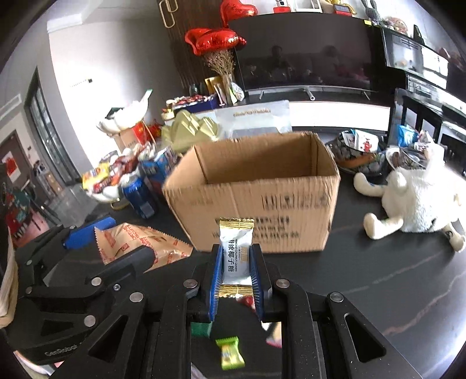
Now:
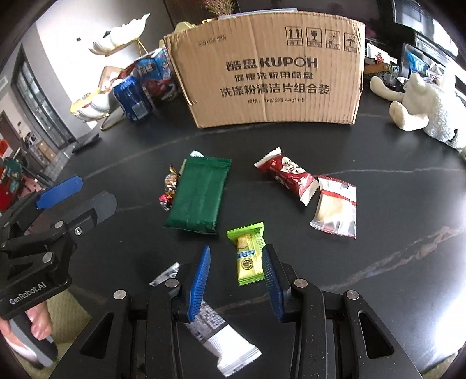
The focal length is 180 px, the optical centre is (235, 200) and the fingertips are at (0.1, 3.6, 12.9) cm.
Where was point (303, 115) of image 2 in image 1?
[278, 250]
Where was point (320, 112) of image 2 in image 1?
[292, 247]
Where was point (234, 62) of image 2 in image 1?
[220, 218]
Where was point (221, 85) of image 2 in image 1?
[212, 230]
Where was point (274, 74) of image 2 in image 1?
[253, 227]
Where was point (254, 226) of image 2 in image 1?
[231, 338]
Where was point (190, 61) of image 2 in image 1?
[185, 212]
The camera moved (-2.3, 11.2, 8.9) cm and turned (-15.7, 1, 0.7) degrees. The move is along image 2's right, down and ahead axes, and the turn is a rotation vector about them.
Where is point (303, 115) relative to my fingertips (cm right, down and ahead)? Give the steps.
Match in image 1: (278, 250)
Lens distortion: too large to triangulate
Depth ~ 20.4 cm
Right of the camera ~ 8.8 cm
Down from the camera ~ -11.1 cm
From the fingertips = (right, down, depth) - fingertips = (8.8, -11.1, 20.4) - (0.1, 3.6, 12.9) = (8.7, -14.7, 7.5) cm
If I closed now, would that point be between the fingertips? no
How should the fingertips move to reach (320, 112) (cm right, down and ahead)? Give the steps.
Match in image 1: (292, 247)
Lens distortion: too large to triangulate
Depth ~ 19.3 cm
Right of the camera ~ 10.9 cm
Down from the camera ~ -11.5 cm
From the fingertips = (right, down, depth) - fingertips = (10.9, -11.5, 19.3) - (0.1, 3.6, 12.9) = (10.8, -15.1, 6.4) cm
If I closed now, would that point be between the fingertips? no
